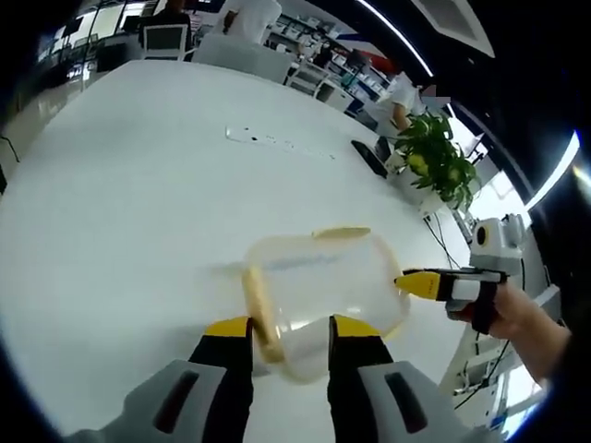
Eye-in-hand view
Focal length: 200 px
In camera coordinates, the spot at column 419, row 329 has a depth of 10.9 inches.
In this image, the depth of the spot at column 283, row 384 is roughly 5.6 inches.
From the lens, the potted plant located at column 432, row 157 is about 18.4 inches away.
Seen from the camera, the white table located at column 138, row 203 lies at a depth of 6.5 inches.
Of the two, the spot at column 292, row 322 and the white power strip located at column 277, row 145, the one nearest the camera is the spot at column 292, row 322.
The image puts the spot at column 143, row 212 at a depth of 6.5 inches.
